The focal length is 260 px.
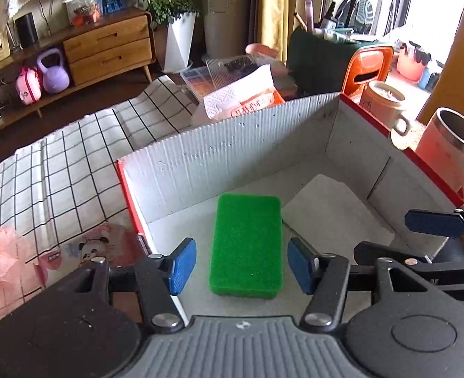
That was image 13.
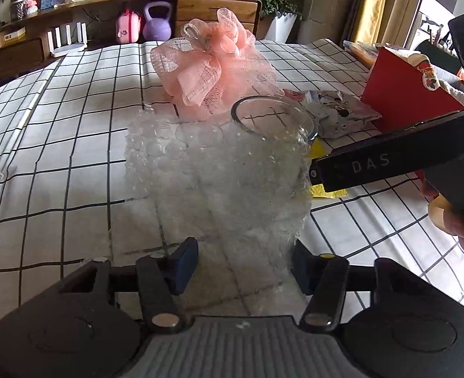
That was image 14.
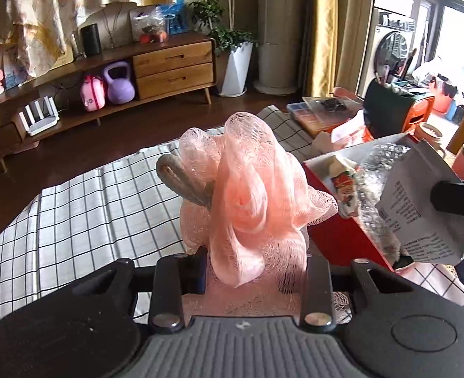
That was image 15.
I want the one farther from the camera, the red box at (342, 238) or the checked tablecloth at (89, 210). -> It would be the checked tablecloth.
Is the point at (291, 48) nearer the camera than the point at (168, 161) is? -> no
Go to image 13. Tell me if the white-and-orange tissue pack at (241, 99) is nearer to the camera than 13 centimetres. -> no
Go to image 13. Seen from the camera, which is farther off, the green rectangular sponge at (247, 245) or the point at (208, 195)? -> It would be the point at (208, 195).
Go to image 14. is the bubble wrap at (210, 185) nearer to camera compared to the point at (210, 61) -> yes
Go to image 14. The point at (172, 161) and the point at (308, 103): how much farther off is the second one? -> The point at (308, 103) is 8.4 centimetres farther back.
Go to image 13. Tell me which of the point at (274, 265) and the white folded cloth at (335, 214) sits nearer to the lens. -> Going with the point at (274, 265).
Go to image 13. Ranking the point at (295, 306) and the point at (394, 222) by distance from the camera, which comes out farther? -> Looks like the point at (394, 222).
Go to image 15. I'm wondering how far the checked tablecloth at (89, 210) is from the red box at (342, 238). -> It's about 44.2 centimetres.
